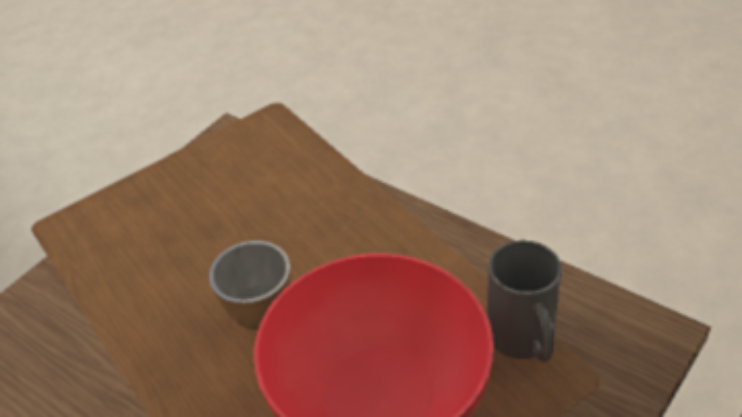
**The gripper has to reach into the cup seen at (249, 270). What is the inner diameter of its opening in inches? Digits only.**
3

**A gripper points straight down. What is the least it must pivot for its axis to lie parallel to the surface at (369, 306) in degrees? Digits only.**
39

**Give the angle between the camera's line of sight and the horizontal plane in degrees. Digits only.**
45

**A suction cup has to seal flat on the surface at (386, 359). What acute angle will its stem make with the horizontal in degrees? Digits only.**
90

